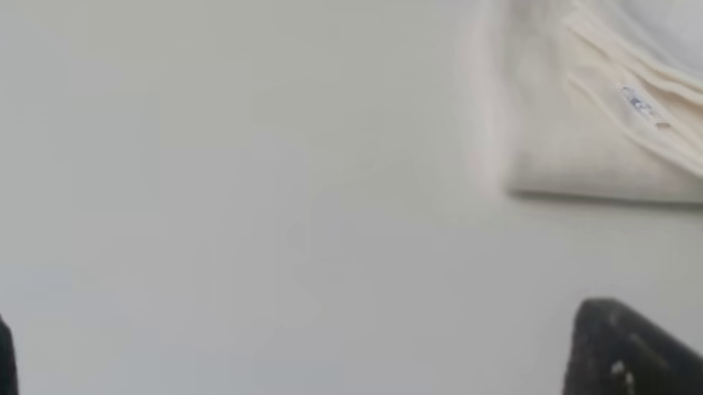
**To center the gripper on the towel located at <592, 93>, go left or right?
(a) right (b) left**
a

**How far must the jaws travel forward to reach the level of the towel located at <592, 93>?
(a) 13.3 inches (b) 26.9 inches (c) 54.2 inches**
a

